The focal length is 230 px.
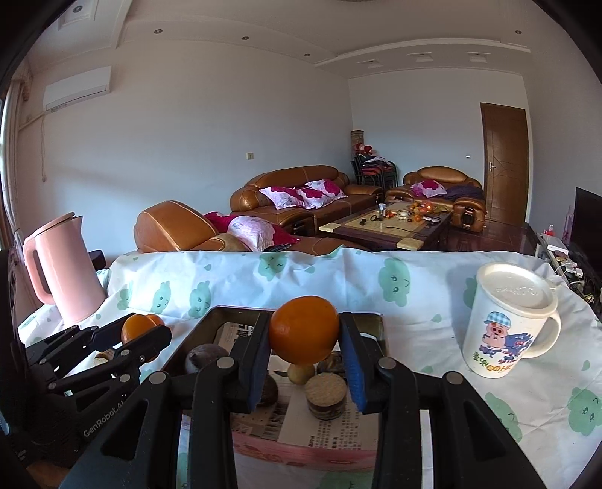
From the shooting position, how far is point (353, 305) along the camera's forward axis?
0.947 ft

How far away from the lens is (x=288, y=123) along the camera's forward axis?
305.1 cm

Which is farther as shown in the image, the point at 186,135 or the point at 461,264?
the point at 186,135

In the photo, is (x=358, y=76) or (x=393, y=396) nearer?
(x=393, y=396)

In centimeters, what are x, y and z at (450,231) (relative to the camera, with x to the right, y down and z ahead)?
(200.2, -37.3, 268.2)

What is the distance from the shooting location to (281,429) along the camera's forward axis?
158 millimetres

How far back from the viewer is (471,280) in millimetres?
255

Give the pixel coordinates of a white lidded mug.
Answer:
[507, 320]

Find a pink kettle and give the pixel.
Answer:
(60,271)

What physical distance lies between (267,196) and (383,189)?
2127 millimetres

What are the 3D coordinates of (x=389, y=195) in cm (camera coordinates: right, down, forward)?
(132.1, -97.5, 329.3)

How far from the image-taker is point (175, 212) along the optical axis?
4.053ft

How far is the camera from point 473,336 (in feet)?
0.581

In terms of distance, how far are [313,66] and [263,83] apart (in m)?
1.310

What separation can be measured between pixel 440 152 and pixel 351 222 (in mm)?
2947

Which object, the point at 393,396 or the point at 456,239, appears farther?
the point at 456,239

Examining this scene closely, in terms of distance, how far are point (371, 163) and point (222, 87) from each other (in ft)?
9.087

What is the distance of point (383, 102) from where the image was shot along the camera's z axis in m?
3.522

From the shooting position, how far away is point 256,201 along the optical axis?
2.501m
